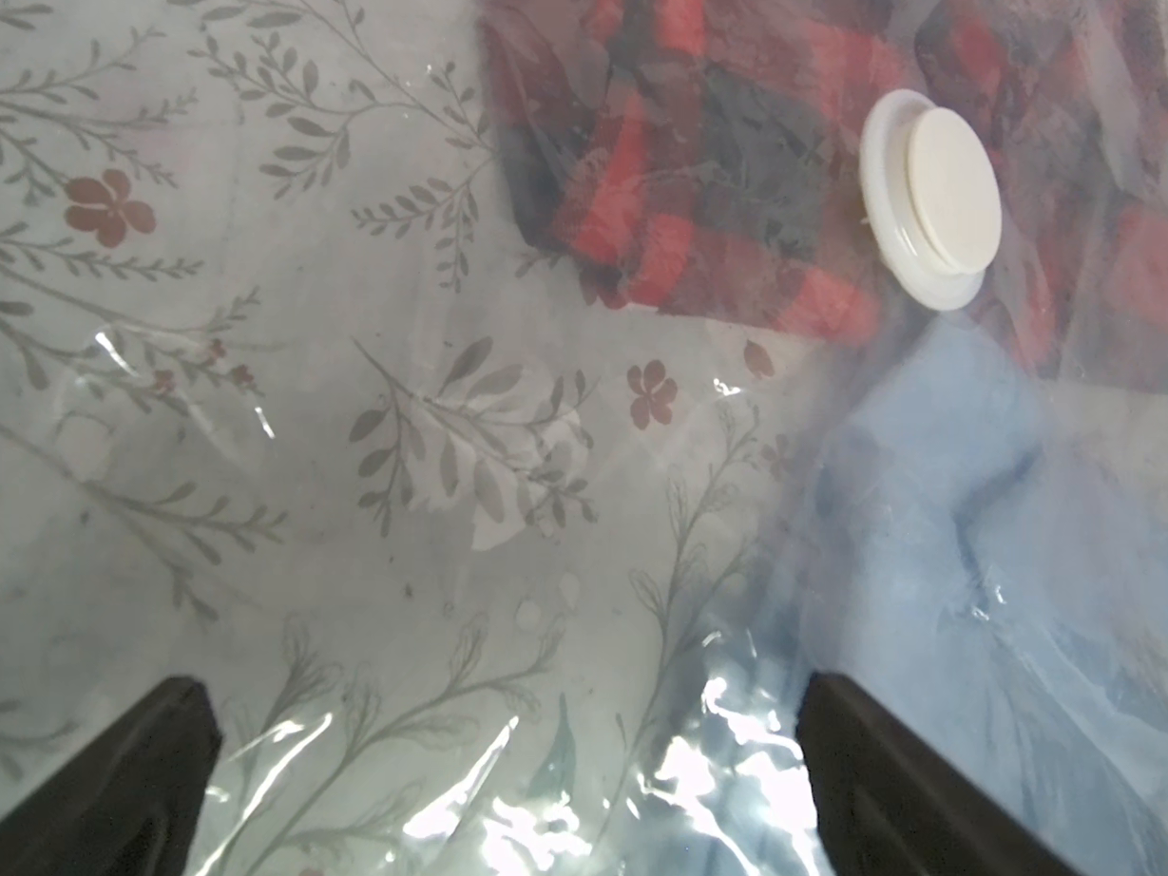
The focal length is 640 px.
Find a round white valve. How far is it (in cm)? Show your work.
Position in the image: (924, 161)
Edge pixels: (911, 92), (952, 309)
Apparent size = sqrt((952 - 911)^2 + (309 - 92)^2) = 221 px
True size: about 5.9 cm
Depth = focal length * true size / apparent size = 640 * 5.9 / 221 = 17.1 cm
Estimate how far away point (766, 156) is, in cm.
18.2
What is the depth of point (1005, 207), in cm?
22.3
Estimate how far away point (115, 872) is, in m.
0.069
